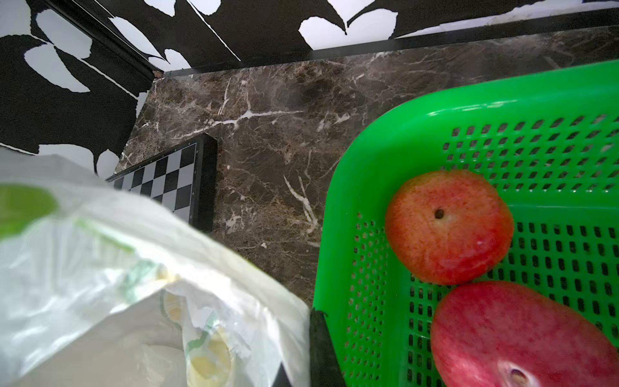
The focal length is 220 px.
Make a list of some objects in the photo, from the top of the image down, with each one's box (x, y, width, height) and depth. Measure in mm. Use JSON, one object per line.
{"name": "green plastic basket", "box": [314, 61, 305, 326], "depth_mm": 126}
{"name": "black white chessboard", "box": [107, 134, 110, 97], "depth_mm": 328}

